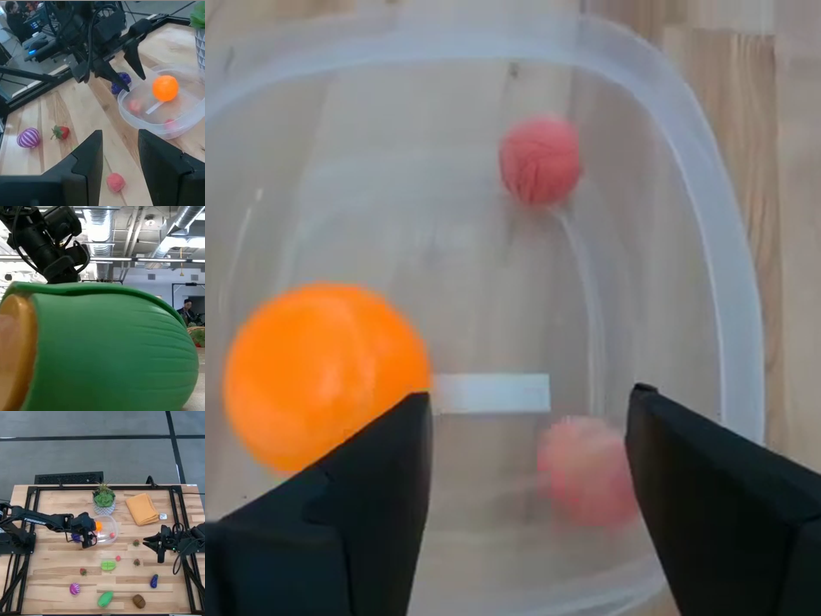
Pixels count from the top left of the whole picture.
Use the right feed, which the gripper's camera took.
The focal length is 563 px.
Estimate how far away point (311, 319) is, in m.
0.137
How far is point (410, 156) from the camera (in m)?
0.212
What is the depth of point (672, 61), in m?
0.223
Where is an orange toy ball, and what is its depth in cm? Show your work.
Position in the image: (326, 375)
Edges: (229, 420), (399, 311)
Span in pixels = √((399 − 229)² + (420 − 311)²) = 202 px
True span ≈ 5.0 cm
Depth = focal length × true span / span in pixels = 563 × 5.0 / 202 = 13.9 cm
